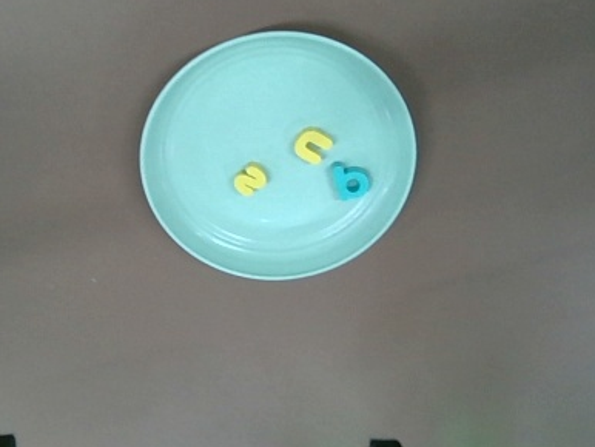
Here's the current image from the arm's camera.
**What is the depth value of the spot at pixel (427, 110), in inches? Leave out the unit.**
17.4

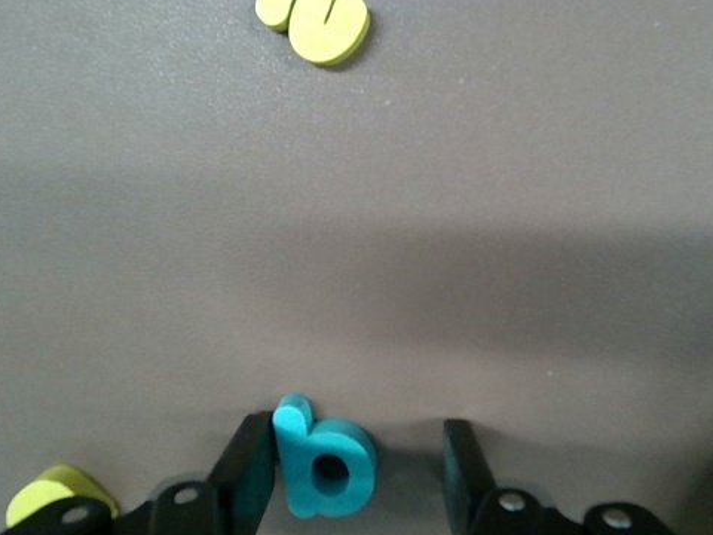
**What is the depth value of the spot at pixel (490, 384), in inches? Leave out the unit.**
5.9

